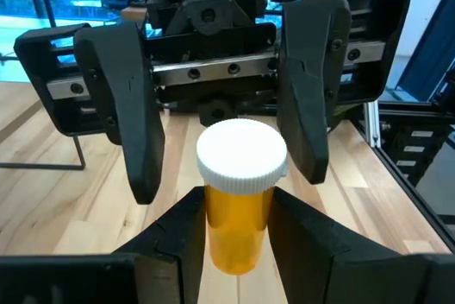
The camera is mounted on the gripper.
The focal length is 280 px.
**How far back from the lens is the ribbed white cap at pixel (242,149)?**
0.082m, roughly.

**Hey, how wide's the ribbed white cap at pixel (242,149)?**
roughly 0.025m

